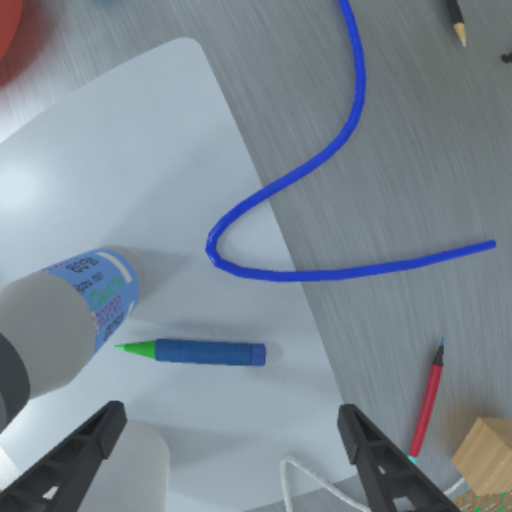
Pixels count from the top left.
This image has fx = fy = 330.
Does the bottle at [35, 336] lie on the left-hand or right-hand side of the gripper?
Hmm, left.
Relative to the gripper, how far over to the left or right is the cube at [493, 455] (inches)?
Roughly 7.8in to the right for the cube at [493, 455].
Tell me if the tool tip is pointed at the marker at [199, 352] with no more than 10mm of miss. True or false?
False
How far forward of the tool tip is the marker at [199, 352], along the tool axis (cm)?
Approximately 5.6cm.
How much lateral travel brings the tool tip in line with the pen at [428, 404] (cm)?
13.6cm to the right.
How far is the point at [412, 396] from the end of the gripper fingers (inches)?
Estimated at 6.0in.
